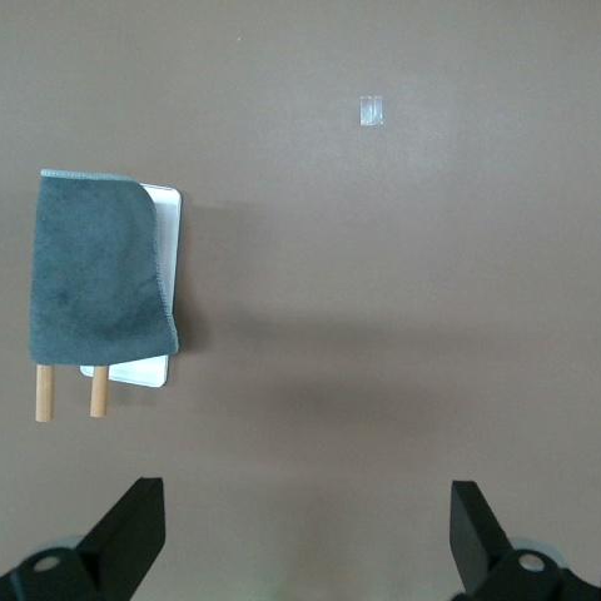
According to the camera on the gripper, do we move up or down to point at the dark grey cloth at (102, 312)?
=> up
Left or right: which way must the jaws travel to line up with the dark grey cloth?
=> left
From the tips of the fingers, how far forward along the approach axis is the dark grey cloth?
=> around 304 mm
